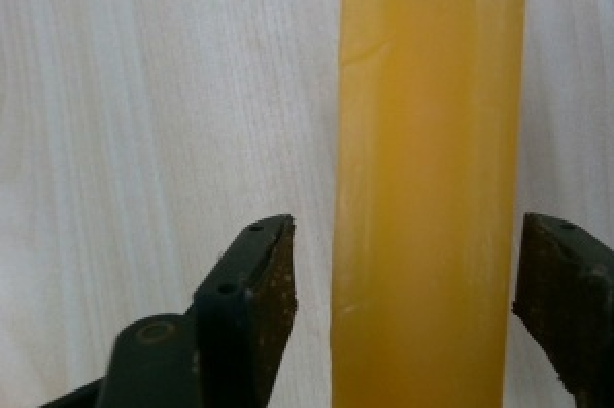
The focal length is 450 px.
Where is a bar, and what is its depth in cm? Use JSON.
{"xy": [429, 122], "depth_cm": 6.3}
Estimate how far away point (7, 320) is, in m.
0.156
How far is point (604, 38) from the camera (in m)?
0.136
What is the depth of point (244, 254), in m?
0.081
